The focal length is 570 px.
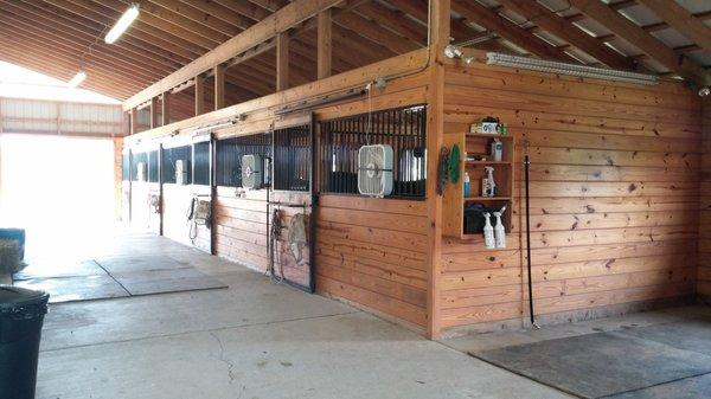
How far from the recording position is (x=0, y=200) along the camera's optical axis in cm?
1432

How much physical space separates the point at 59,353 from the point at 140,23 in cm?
638

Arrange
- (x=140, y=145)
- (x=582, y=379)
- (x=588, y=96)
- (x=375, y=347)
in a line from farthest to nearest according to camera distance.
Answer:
(x=140, y=145) > (x=588, y=96) > (x=375, y=347) > (x=582, y=379)

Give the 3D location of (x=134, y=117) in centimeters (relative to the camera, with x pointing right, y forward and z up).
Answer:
(-554, 1424, 205)

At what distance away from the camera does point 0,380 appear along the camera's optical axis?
277 centimetres

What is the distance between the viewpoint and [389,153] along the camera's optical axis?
15.1 feet

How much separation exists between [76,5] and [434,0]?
6466 mm

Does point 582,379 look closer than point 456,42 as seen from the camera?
Yes

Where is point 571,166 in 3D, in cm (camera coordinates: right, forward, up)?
(185, 487, 28)

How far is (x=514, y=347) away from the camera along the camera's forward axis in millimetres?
4086

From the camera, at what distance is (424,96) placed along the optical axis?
14.2 ft

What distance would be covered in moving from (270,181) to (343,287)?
2007 mm

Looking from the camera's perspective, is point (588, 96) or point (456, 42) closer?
point (588, 96)

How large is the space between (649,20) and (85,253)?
7.88 m

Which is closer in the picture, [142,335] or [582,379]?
[582,379]

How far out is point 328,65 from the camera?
5832 mm

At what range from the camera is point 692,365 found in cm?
375

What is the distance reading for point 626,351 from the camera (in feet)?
13.3

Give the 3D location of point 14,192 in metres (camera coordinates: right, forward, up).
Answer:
(-11.47, 19.14, 0.24)

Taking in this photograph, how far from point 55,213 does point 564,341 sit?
16035mm

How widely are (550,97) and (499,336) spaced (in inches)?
79.0

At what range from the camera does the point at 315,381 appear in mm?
3375

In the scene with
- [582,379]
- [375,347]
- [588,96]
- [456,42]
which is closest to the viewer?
[582,379]
